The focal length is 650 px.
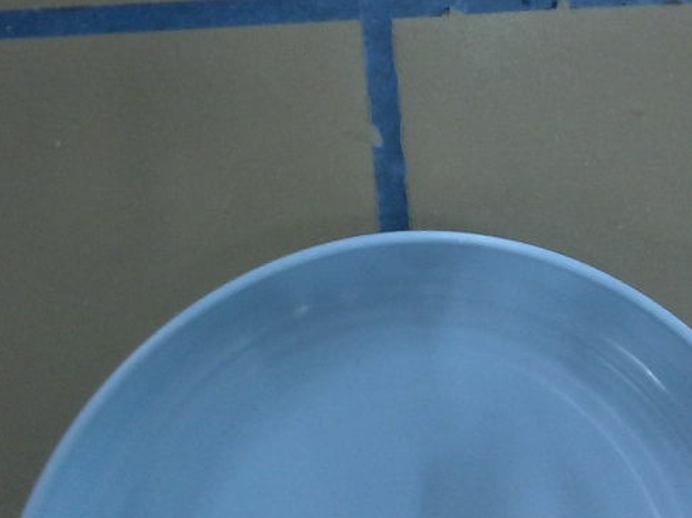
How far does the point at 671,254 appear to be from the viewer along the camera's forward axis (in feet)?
0.626

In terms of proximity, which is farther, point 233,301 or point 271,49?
point 271,49

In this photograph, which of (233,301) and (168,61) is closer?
(233,301)

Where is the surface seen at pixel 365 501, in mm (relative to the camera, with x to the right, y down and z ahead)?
(5, 65, 178)

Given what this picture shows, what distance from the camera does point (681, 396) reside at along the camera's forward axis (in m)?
0.171

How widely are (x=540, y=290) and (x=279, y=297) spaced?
0.228 ft

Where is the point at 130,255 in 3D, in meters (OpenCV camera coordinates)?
(-0.062, -0.001, 0.191)

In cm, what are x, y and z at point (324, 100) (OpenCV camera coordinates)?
(-0.6, -4.9, 19.8)

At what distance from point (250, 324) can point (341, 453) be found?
44 millimetres

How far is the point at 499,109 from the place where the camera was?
0.648 ft

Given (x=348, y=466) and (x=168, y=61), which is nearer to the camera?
(x=348, y=466)

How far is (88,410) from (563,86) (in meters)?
0.162

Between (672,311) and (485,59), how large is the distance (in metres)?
0.095

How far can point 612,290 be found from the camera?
0.166m

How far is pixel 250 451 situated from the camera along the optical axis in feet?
0.585

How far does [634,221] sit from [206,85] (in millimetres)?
136

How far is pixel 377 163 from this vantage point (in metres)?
0.195

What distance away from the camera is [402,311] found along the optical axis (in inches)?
7.15

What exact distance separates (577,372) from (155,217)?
0.128 m

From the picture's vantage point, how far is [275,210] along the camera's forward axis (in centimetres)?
19.3

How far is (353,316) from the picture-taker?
0.591 ft
